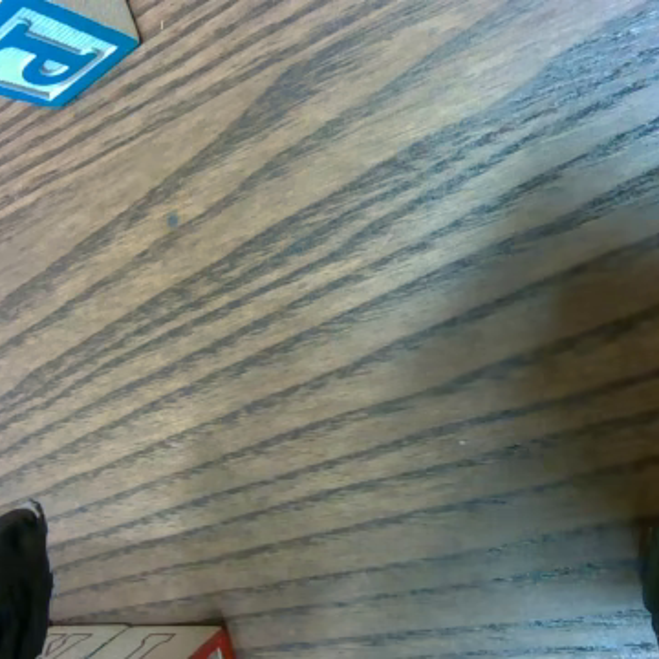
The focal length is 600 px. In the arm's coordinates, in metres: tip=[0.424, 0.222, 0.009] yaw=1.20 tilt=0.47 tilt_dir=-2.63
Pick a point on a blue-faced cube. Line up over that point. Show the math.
Blue-faced cube: pixel (30, 43)
Going straight down, the gripper lands at: (404, 491)
Error right in the image ≈ -0.072 m
Error up in the image ≈ 0.086 m
Image right, in the arm's axes = (cos(yaw), sin(yaw)) = (cos(1.20), sin(1.20)) = (0.362, 0.932)
Image up, in the arm's axes = (-sin(yaw), cos(yaw)) = (-0.932, 0.362)
Move = error right × image right + error up × image up = -0.072 × (0.362, 0.932) + 0.086 × (-0.932, 0.362) = (-0.106, -0.036) m
Target = tip + move = (0.424, 0.222) + (-0.106, -0.036) = (0.318, 0.186) m
Length of the move = √((-0.106)² + (-0.036)²) = 0.112 m
Lined up to begin with (within 0.02 m)? 0.112 ≥ 0.02, so no
